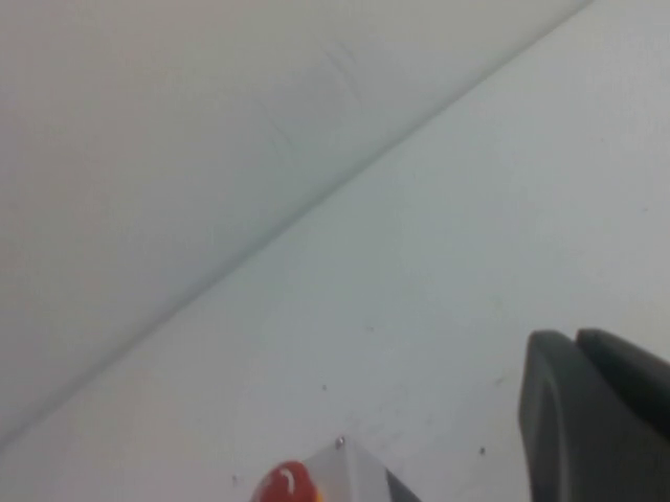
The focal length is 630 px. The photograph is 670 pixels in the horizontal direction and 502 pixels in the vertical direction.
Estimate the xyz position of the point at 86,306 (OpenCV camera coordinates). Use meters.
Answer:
(-0.323, 0.066, 0.856)

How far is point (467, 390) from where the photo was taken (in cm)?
40.1

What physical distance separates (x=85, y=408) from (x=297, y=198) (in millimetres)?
432

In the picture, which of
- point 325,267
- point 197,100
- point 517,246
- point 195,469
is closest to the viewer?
point 517,246

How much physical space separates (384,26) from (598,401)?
0.689m

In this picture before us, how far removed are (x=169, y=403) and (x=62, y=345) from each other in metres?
0.260

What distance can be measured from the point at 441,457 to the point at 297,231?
1.531 feet

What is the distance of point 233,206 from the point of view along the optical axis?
31.59 inches

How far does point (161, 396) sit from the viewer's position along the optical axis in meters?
0.736

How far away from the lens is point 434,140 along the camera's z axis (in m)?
0.708

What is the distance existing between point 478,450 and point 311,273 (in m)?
0.353

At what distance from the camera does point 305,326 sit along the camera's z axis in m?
0.612

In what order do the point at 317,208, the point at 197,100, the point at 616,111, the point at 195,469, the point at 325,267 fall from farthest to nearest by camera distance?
the point at 317,208 → the point at 197,100 → the point at 325,267 → the point at 195,469 → the point at 616,111

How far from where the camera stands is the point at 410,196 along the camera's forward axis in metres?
0.651

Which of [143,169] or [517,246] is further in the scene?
[143,169]

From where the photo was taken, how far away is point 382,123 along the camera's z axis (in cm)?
76.3

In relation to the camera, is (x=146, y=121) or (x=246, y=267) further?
(x=246, y=267)

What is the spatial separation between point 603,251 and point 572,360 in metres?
0.342

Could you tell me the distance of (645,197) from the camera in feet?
1.352

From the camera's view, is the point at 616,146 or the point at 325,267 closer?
the point at 616,146

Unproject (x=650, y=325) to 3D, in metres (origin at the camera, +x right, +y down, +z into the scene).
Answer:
(0.173, 0.036, 0.340)

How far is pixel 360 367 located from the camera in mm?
500

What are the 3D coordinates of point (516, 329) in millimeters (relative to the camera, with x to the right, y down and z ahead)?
(122, 46, 408)
